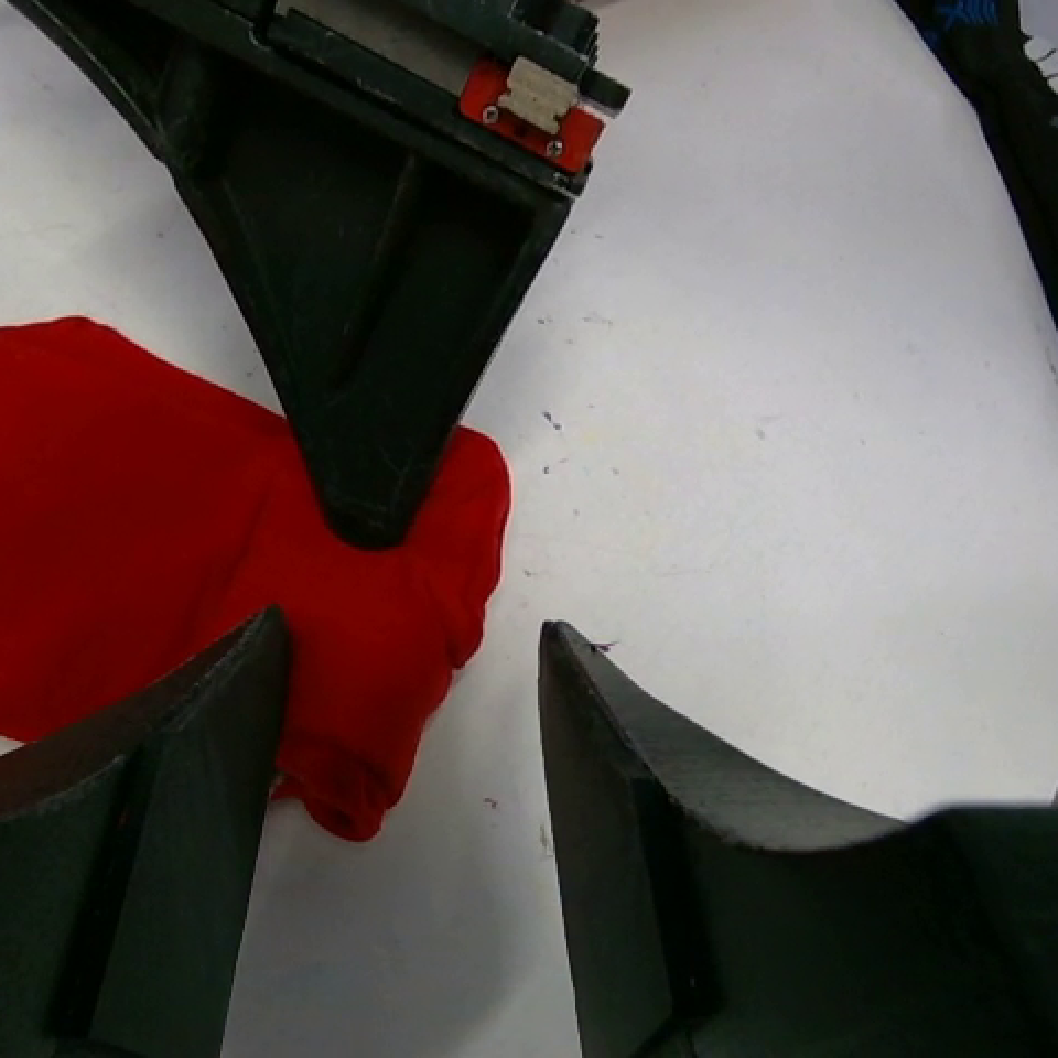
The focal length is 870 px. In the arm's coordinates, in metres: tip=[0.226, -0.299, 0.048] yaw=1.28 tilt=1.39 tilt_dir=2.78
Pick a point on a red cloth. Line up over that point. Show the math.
Red cloth: pixel (3, 523)
Where the gripper would land: (377, 667)
Offset right in the image ≈ -0.071 m
Offset up in the image ≈ 0.021 m
Image right, in the arm's axes = (cos(yaw), sin(yaw)) = (cos(1.28), sin(1.28)) = (0.287, 0.958)
Image up, in the arm's axes = (-sin(yaw), cos(yaw)) = (-0.958, 0.287)
Move = offset right × image right + offset up × image up = -0.071 × (0.287, 0.958) + 0.021 × (-0.958, 0.287) = (-0.040, -0.062) m
New position = tip + move = (0.226, -0.299) + (-0.040, -0.062) = (0.186, -0.361) m
Distance to move = √((-0.040)² + (-0.062)²) = 0.074 m
Lined up before moving (within 0.02 m)? 0.074 ≥ 0.02, so no
